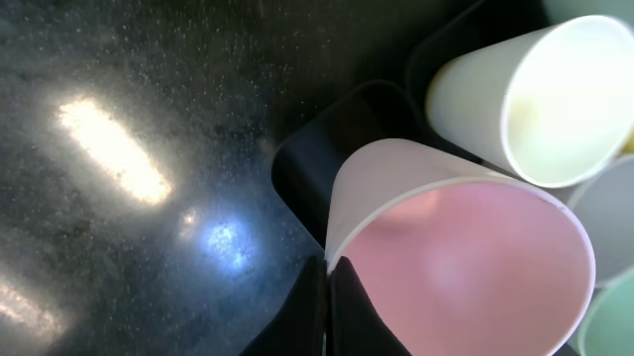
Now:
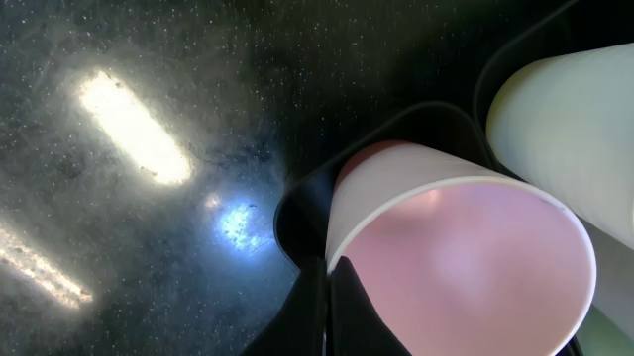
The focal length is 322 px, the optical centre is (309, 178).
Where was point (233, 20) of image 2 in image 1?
[233, 29]
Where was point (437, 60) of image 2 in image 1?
[385, 58]
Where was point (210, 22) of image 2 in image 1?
[217, 30]
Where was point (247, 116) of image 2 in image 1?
[244, 100]
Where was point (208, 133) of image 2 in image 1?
[215, 113]
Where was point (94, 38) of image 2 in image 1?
[130, 41]
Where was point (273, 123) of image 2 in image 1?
[265, 106]
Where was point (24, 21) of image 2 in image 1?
[79, 29]
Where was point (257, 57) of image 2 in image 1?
[251, 56]
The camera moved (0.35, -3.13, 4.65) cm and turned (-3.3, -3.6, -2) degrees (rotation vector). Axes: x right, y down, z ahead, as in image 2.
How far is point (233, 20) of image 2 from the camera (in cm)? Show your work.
Same point in image 1: (233, 29)
Lens distortion: small
Without the rotation = (233, 29) rotated by (3.3, 3.6, 2) degrees = (258, 6)
Parallax in x = 258 − 233 = 25 px
Pixels from centre = 258 − 309 = -51 px
Depth = (focal length × move right − pixels from centre × move ahead) / parallax = (322 × 0.35 − (-51) × 4.65) / 25 = (112.7 − (-237.15)) / 25 = 349.85 / 25 = 14.0 cm
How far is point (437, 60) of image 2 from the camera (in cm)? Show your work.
Same point in image 1: (385, 58)
Lens distortion: small
Without the rotation = (385, 58) rotated by (3.3, 3.6, 2) degrees = (413, 37)
Parallax in x = 413 − 437 = -24 px
Pixels from centre = 413 − 309 = 104 px
Depth = (focal length × move right − pixels from centre × move ahead) / parallax = (322 × 0.35 − 104 × 4.65) / (-24) = (112.7 − 483.6) / (-24) = -370.9 / (-24) = 15.5 cm
